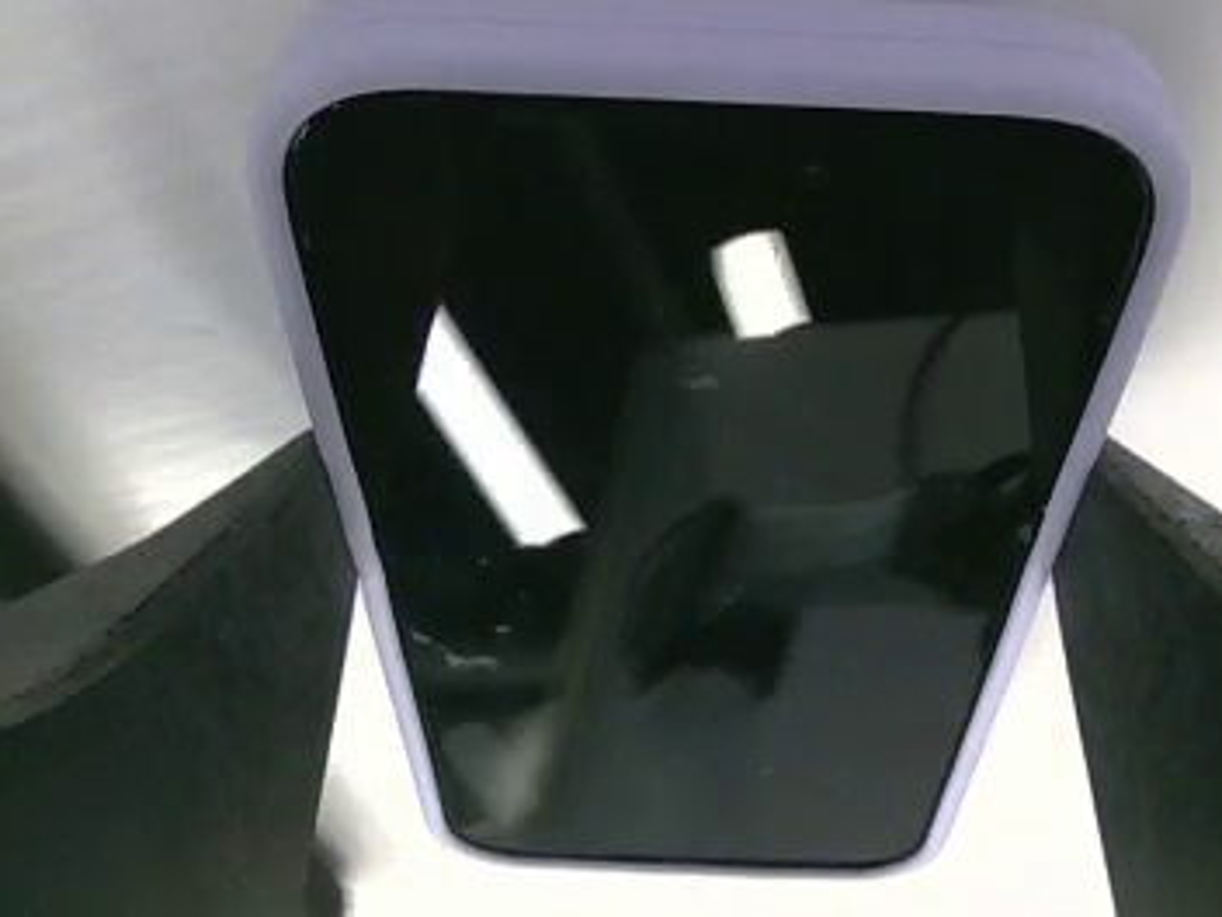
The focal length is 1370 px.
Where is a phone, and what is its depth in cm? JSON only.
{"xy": [713, 314], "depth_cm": 11.6}
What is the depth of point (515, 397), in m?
0.124
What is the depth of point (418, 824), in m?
0.217
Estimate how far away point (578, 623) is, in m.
0.151
